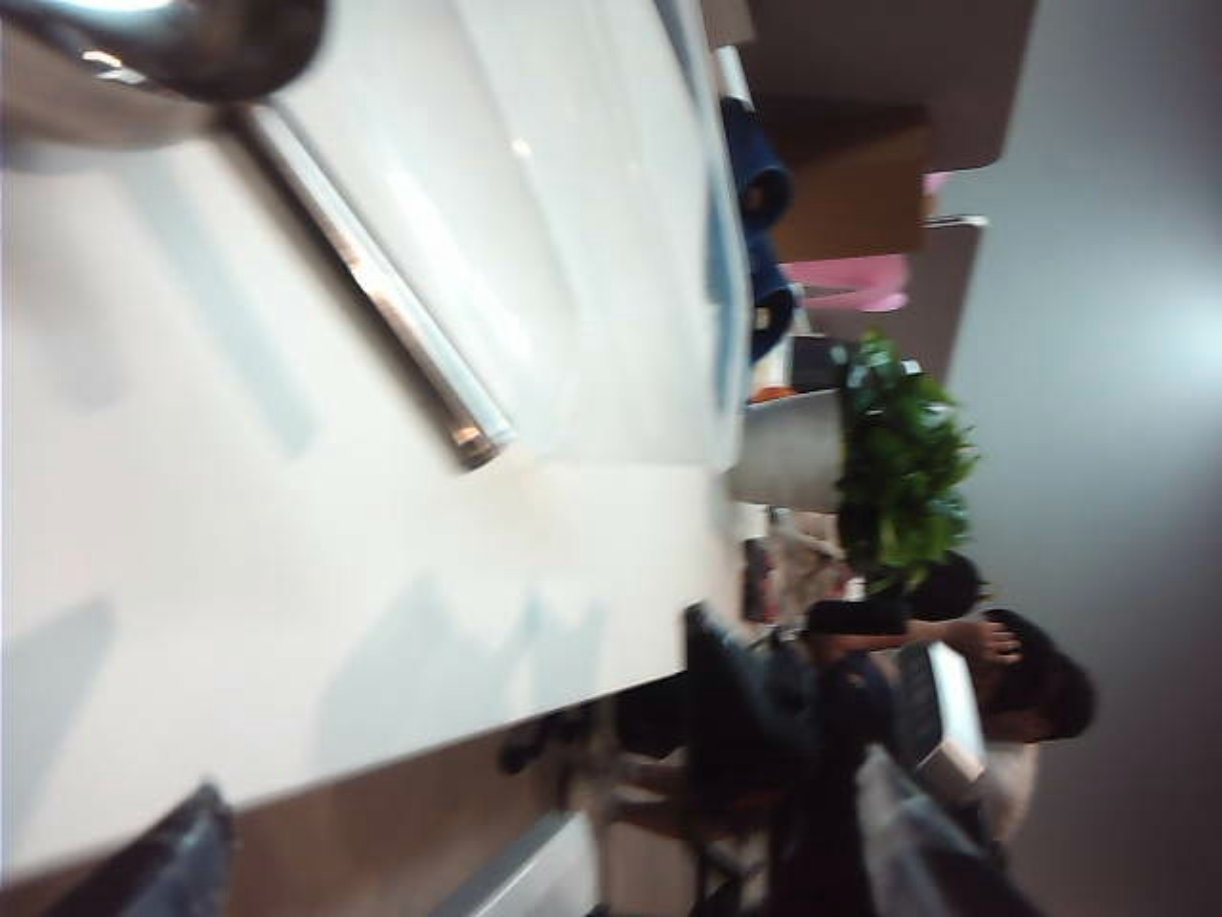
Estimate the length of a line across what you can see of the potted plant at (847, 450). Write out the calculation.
Physical size ≈ 25.0 cm
Endpoints: (791, 398), (953, 546)
Size in pixels = sqrt((953 - 791)^2 + (546 - 398)^2) = 219 px
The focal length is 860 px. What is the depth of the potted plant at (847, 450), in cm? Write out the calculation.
Depth = focal length * physical size / size in pixels = 860 * 25.0 / 219 = 98.2 cm
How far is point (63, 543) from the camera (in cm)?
20.4
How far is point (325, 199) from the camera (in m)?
0.30
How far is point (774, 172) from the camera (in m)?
0.99
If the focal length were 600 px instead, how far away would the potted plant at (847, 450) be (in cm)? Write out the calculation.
Depth = focal length * physical size / size in pixels = 600 * 25.0 / 219 = 68.5 cm
